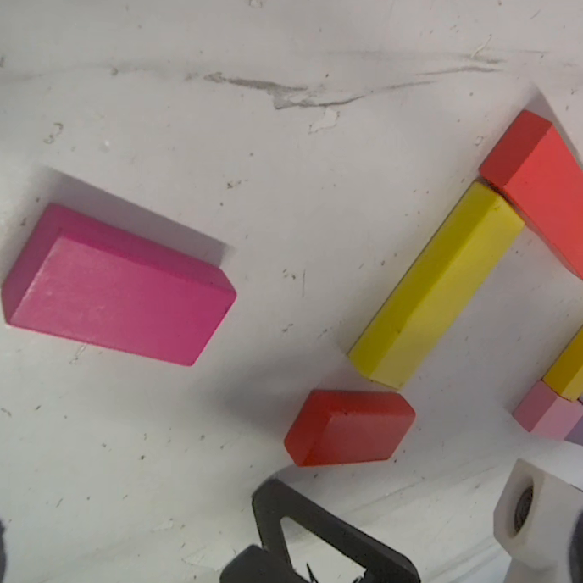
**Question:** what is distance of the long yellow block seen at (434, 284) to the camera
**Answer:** Estimated at 23.2 cm.

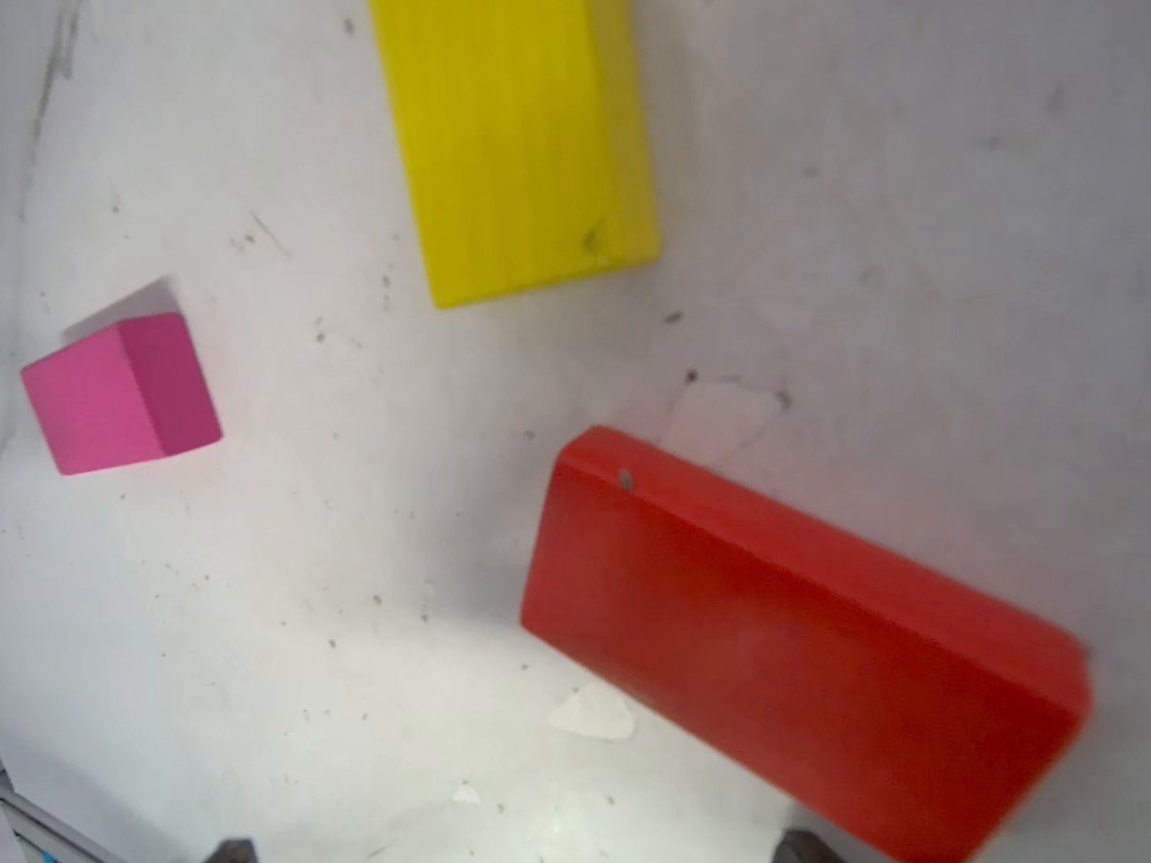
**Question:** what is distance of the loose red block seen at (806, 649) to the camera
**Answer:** Estimated at 7.5 cm.

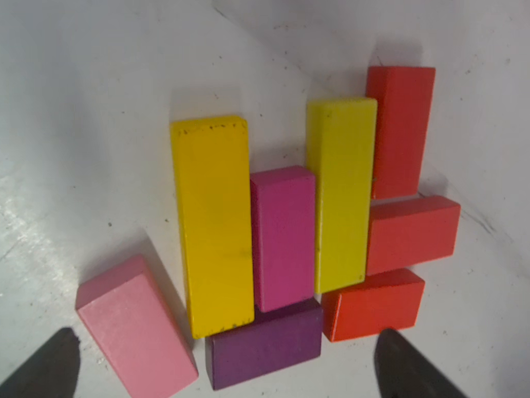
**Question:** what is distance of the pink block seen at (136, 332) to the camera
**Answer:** Estimated at 14.3 cm.

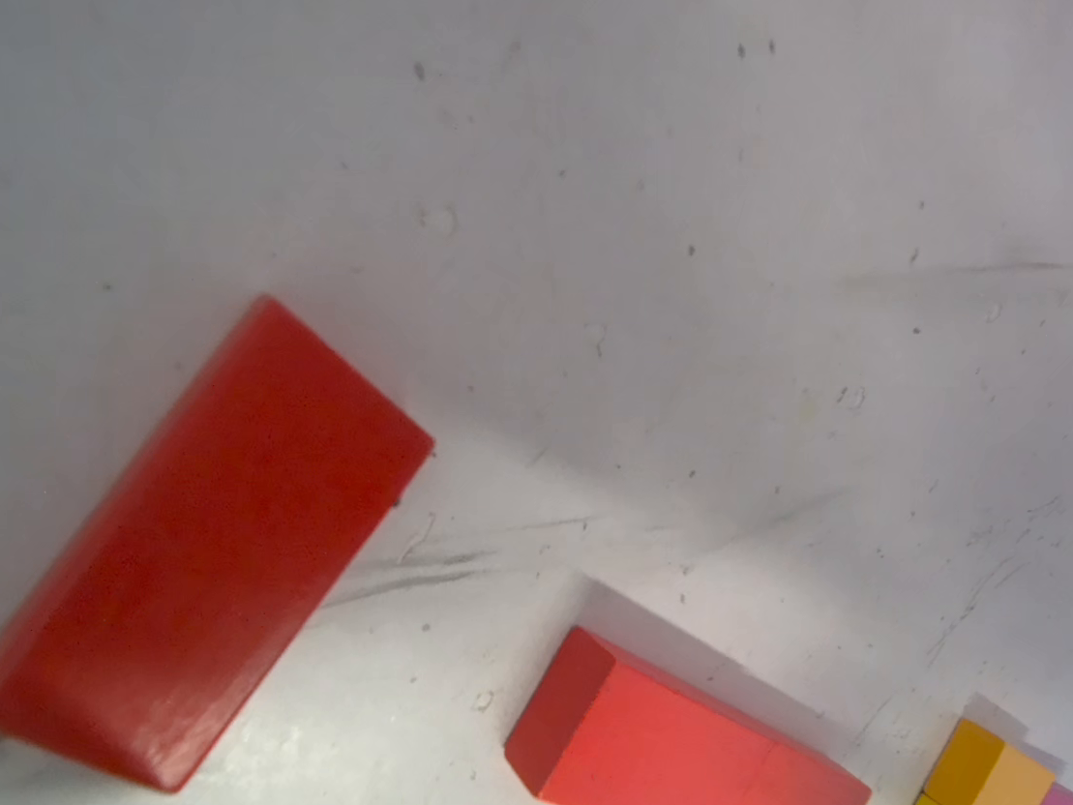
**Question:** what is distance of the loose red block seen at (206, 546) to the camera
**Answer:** Estimated at 8.5 cm.

